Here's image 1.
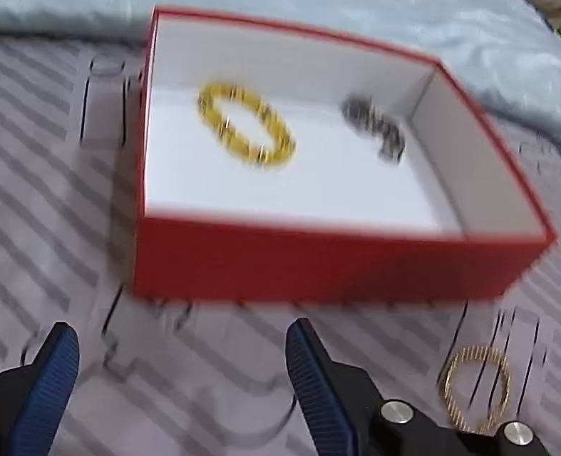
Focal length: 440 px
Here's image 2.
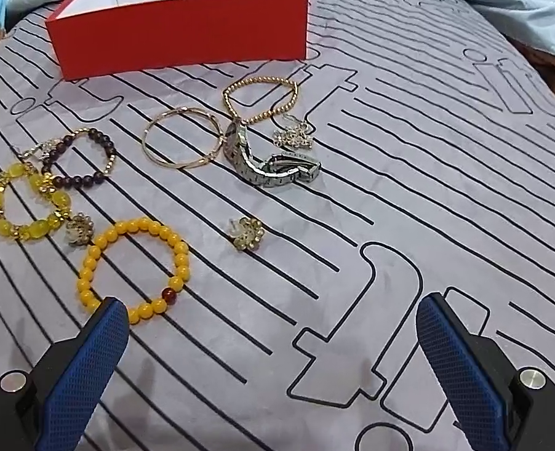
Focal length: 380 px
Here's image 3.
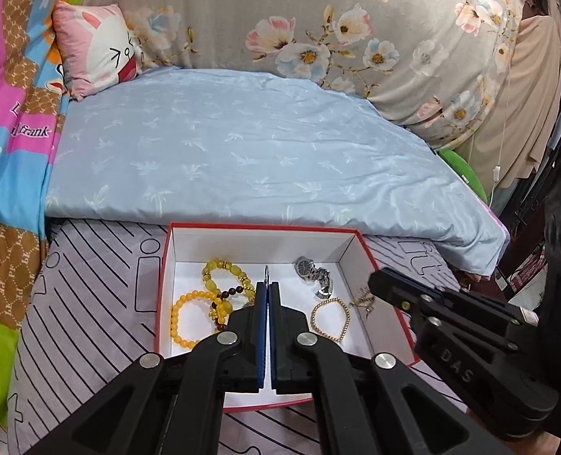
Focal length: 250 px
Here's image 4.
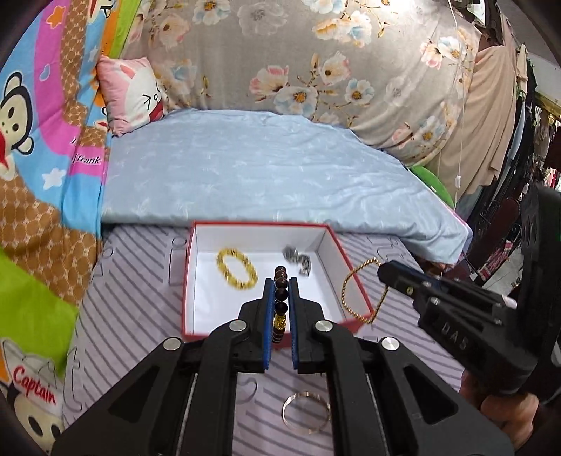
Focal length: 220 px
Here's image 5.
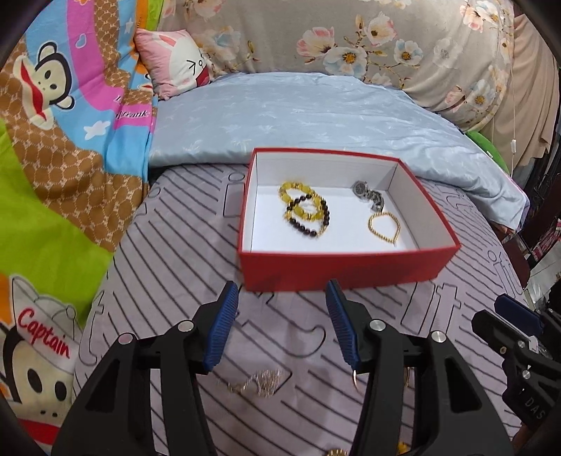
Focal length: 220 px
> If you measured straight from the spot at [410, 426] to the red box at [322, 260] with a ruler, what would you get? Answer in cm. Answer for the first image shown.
11.1 centimetres
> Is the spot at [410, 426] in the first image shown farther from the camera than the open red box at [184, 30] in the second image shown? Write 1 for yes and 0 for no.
0
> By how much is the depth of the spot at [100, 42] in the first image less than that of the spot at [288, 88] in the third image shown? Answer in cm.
54.3 centimetres
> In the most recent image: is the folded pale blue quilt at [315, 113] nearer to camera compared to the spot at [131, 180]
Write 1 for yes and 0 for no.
0
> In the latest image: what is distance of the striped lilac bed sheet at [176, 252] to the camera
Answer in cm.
23.2 centimetres
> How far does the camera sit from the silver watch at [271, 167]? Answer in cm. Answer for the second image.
23.1 centimetres
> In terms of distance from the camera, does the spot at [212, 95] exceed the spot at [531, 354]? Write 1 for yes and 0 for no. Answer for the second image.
1
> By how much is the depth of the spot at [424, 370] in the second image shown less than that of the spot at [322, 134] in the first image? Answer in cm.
15.5 centimetres
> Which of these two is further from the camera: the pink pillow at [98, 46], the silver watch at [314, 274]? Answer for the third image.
the pink pillow
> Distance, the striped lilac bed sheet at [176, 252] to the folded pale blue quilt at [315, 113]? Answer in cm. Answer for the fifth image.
47.4 centimetres
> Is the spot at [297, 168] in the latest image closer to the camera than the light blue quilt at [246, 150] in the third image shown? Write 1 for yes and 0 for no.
1
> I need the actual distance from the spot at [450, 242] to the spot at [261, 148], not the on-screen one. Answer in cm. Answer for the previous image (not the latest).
72.0 centimetres
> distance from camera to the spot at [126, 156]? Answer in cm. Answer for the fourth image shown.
47.8 centimetres
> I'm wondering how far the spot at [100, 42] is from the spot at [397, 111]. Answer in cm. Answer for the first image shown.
25.7 centimetres
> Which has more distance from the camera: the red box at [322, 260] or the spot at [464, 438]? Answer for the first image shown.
the red box at [322, 260]
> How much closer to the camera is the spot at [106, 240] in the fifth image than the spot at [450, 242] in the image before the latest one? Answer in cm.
29.3 centimetres
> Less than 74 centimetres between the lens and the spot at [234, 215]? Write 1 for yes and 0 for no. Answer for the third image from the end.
1
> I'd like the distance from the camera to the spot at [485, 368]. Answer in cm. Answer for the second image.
7.4 centimetres
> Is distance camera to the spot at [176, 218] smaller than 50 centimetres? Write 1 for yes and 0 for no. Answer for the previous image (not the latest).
1
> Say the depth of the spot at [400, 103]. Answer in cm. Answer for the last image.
77.7 centimetres
